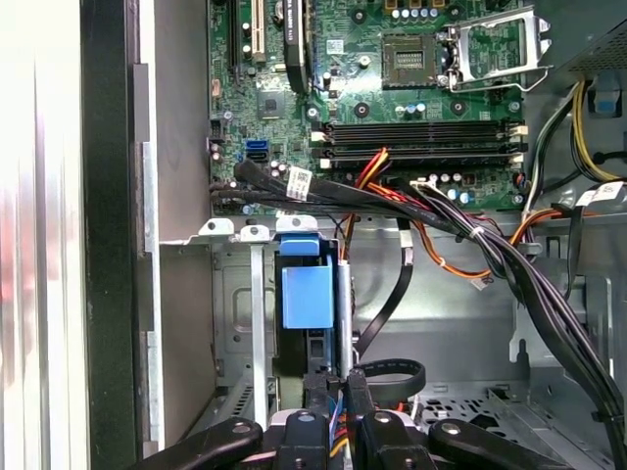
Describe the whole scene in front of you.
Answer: I'm looking down into an open metal computer case with a green circuit board at the top. A thick bundle of black cables, with some orange and yellow wires, runs across the middle and down the right side. Below the board there is a bright blue plastic part, and my black gripper is at the bottom edge.
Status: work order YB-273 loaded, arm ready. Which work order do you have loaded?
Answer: Work order YB-273 is loaded.
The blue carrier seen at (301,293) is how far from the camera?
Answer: Approximately 6.5 inches
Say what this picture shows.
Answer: It shows the inside of an open desktop computer case, with a green motherboard, bundled cables and a blue plastic part near your robot gripper.
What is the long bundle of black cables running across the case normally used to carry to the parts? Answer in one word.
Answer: Power
